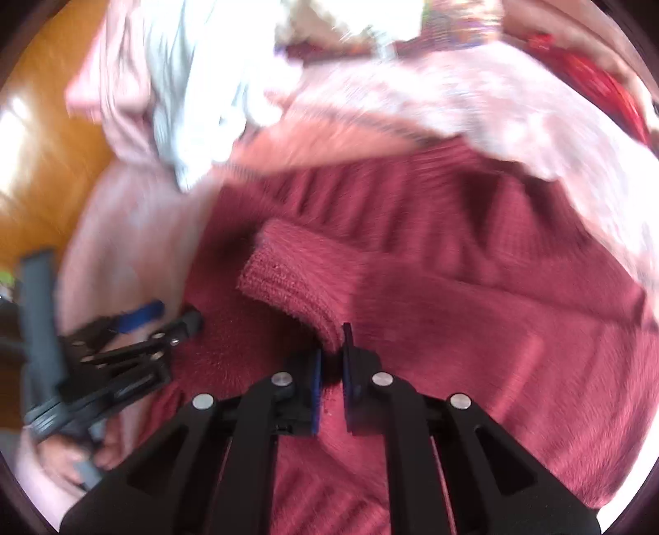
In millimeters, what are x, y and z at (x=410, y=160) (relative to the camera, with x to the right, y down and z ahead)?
(64, -89, 184)

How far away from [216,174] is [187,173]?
0.038 meters

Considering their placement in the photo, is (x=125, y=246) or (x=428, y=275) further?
(x=125, y=246)

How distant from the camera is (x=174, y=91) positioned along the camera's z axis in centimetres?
18.9

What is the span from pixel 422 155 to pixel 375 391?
0.184m

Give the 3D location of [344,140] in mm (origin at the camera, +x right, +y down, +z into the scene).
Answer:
(13, -127, 225)

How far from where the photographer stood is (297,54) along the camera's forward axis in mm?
236

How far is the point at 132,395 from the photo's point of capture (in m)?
0.100

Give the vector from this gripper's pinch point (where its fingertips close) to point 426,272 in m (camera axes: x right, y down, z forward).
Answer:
(0.056, -0.035, 0.015)

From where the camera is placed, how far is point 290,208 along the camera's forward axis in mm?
194

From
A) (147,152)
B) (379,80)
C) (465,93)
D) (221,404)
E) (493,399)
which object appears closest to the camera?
(221,404)

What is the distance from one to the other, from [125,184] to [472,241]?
570mm

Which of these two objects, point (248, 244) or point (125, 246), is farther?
point (125, 246)

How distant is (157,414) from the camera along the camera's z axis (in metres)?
0.164

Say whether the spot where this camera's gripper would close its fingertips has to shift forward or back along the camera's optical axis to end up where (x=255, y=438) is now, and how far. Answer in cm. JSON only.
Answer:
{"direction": "back", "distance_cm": 7.9}

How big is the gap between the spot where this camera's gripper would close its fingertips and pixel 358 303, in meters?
0.029

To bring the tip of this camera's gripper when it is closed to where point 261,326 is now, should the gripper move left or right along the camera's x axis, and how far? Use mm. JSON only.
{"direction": "left", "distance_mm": 48}

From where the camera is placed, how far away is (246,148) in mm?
267

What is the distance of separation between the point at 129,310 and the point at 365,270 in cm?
29.3

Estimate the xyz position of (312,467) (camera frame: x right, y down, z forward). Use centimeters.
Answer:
(-1.2, 13.0, 12.8)

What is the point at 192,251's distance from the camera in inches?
9.32

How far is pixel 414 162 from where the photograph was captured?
18.3 centimetres

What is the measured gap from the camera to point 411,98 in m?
0.225

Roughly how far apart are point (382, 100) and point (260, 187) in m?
0.168

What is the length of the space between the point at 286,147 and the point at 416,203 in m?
0.156

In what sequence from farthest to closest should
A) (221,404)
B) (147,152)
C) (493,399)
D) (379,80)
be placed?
(147,152) > (379,80) > (493,399) > (221,404)
